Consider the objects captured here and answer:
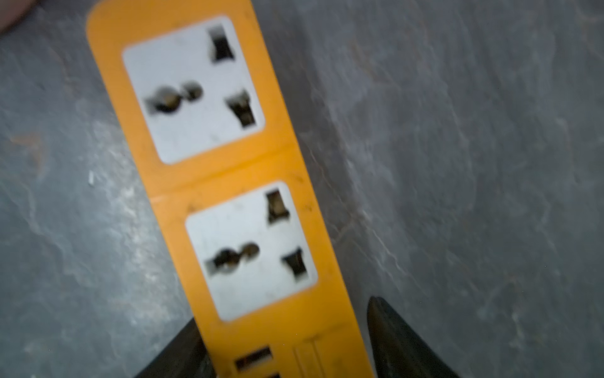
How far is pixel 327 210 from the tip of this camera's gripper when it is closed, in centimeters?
4.4

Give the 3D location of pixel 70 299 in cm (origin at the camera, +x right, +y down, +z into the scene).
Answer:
(-9.7, 4.6, 9.1)

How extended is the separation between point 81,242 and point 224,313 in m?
0.08

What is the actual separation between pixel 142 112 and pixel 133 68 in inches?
0.48

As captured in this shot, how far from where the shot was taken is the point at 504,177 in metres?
0.11

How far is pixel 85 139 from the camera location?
0.09 meters

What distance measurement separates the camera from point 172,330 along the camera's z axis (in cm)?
9.5

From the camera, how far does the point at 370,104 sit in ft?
0.33

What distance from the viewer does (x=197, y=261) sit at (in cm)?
6.4

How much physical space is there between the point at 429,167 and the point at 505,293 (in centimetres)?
7.5

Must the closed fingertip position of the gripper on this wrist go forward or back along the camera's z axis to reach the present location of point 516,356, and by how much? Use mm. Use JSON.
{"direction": "forward", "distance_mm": 17}

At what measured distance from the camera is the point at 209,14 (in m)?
0.06

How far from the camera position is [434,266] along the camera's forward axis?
10.5 centimetres

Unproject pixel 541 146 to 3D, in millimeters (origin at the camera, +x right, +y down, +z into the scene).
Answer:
(126, -20, 108)

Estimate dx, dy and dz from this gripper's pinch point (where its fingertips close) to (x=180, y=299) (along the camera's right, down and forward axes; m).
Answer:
(-0.050, -0.003, 0.001)

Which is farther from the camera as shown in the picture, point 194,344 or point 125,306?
point 125,306

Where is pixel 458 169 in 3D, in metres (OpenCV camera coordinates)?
(0.081, -0.008, 0.105)

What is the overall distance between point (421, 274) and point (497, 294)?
0.04 meters

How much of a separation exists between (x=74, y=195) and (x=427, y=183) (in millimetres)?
159

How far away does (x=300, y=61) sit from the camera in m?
0.10

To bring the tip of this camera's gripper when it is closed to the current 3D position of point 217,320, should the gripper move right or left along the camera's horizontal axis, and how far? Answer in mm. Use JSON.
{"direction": "left", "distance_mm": 23}

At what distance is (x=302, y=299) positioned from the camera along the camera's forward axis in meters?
0.07

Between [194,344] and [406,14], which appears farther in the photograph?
[406,14]

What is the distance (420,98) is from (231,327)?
11.9 centimetres

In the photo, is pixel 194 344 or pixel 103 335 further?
pixel 103 335
